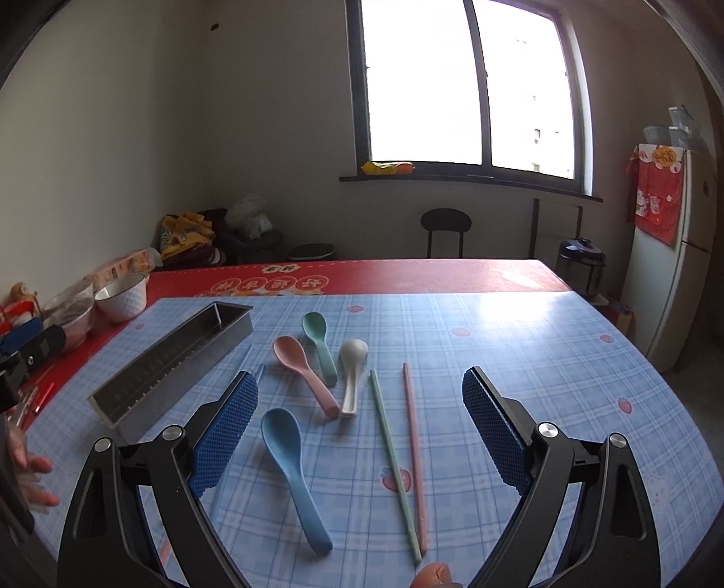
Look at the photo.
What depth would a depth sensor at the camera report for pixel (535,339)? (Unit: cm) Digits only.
35.5
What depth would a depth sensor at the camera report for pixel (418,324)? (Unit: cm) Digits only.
42.5
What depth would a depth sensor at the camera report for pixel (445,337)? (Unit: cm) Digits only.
38.5
